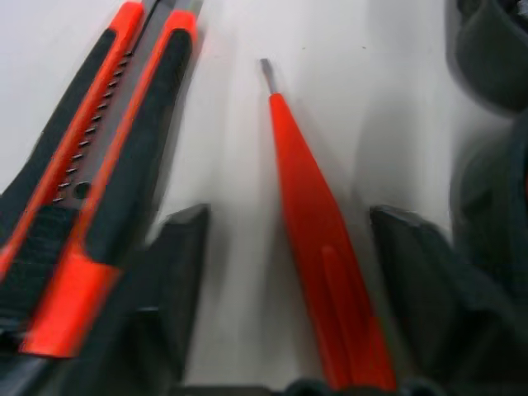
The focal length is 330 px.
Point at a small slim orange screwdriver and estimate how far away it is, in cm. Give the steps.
Position in the image: (318, 239)
Opposite edges: (292, 252), (349, 236)
Span in pixels = √((349 - 292)² + (252 - 236)²) = 59 px
True span ≈ 1.7 cm
Distance from the camera = focal length · true span / span in pixels = 330 · 1.7 / 59 = 9.5 cm
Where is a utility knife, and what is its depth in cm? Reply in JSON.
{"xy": [91, 190], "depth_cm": 9.0}
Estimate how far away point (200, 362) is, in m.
0.085
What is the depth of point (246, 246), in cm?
9.8
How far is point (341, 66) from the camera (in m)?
0.127
